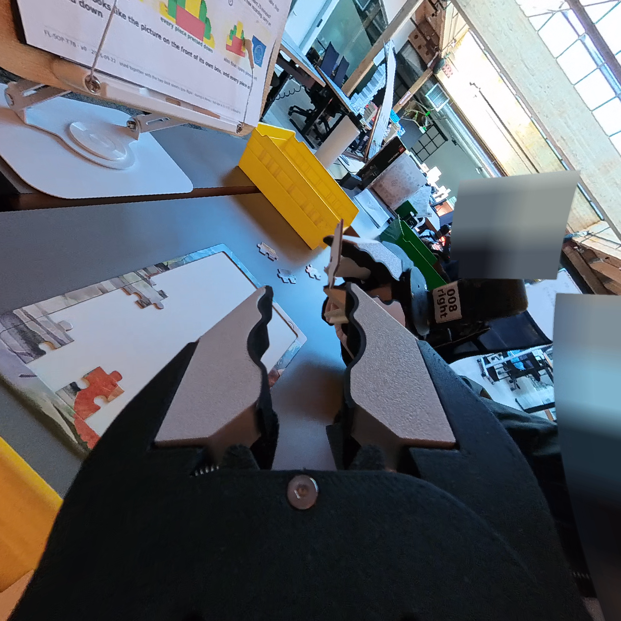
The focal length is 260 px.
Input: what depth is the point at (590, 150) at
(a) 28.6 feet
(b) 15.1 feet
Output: b
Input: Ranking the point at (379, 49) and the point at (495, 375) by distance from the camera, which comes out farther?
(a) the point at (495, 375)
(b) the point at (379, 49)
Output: b
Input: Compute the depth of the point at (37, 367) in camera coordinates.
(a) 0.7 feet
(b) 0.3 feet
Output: a
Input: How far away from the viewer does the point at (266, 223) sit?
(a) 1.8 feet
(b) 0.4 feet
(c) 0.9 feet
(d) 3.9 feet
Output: a
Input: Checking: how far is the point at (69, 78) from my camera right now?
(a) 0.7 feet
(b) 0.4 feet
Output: a
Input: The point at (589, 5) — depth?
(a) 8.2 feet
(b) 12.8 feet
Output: b
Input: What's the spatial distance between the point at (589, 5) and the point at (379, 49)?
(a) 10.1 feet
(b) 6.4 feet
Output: a
